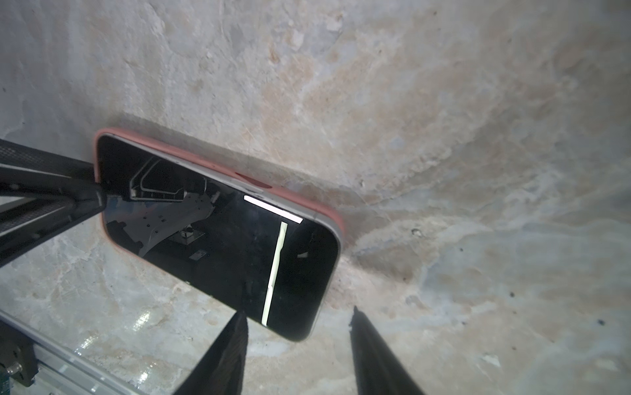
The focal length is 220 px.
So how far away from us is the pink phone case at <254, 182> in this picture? 11.5 centimeters
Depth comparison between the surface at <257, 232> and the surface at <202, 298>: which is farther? The surface at <202, 298>
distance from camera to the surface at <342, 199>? 11.0 centimeters
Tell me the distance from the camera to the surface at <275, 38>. 9.8 centimeters
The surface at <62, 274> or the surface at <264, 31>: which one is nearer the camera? The surface at <264, 31>
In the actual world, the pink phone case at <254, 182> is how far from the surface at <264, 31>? 6.4 centimeters
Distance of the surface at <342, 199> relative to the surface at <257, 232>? 4.6 centimeters
